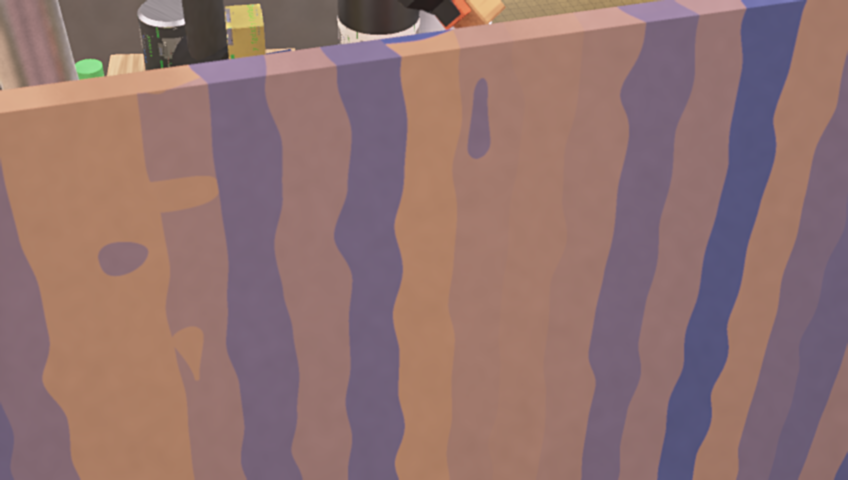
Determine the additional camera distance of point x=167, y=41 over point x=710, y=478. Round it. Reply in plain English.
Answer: Estimated 19 inches.
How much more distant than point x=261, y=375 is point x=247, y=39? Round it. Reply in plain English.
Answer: It's 19 inches farther away.
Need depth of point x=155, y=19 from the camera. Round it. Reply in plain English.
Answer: I'd say 55 inches.
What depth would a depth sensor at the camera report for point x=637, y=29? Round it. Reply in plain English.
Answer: Looks like 26 inches.
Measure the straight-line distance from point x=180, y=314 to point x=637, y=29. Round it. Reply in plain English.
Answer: approx 11 inches
